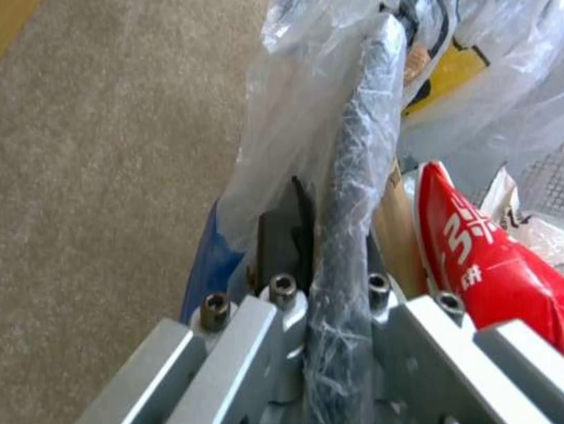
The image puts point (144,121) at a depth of 0.44 metres.
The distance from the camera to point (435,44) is 0.12 metres.
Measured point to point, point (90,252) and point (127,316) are 0.07 metres apart.
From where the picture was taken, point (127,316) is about 0.36 metres away.
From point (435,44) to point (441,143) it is 0.07 metres.
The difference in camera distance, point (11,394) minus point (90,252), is -0.06 metres.
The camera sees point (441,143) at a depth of 0.19 metres.
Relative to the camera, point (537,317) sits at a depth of 0.10 metres.
